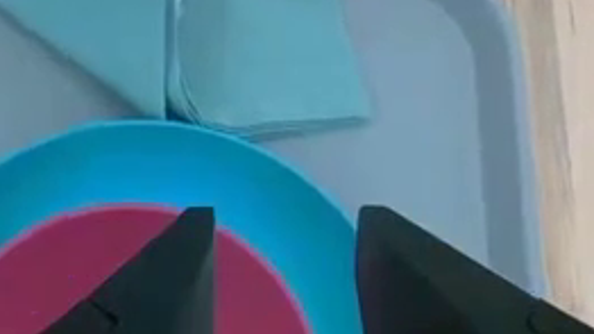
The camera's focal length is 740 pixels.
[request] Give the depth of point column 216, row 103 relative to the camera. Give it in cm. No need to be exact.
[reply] 40
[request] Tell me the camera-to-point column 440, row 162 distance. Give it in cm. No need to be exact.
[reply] 44
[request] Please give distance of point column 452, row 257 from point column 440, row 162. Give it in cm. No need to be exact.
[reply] 36
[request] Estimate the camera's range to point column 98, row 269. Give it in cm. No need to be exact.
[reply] 32
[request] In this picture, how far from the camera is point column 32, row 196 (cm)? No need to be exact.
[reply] 34
